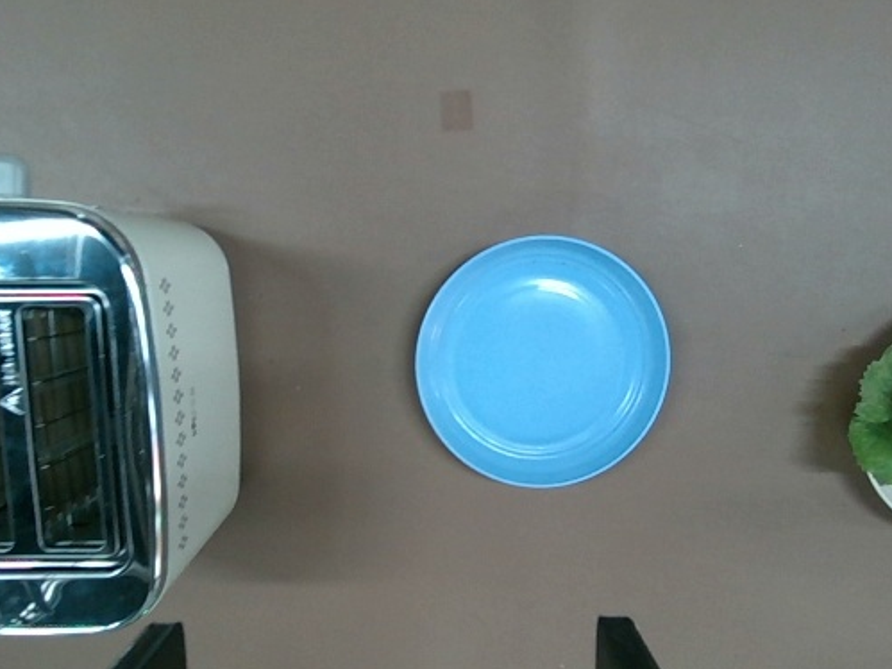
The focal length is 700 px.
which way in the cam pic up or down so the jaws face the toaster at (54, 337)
up
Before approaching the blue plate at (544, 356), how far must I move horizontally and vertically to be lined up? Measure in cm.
9.3 cm to the right, then 4.0 cm up
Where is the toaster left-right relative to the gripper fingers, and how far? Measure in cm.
21.1 cm to the left
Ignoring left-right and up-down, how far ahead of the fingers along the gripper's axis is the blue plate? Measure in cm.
39.6 cm
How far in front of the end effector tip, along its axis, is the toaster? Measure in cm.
23.6 cm
